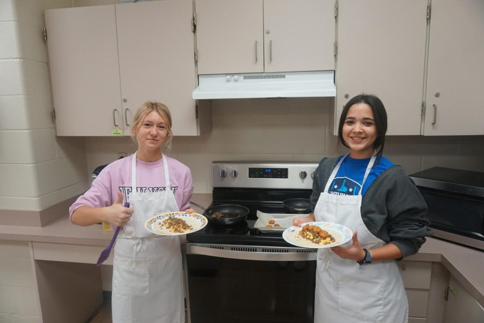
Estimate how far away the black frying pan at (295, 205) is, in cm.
181.1
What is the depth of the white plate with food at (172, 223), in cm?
124.1
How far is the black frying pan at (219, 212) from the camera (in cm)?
170.1
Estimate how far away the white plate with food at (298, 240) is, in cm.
109.1
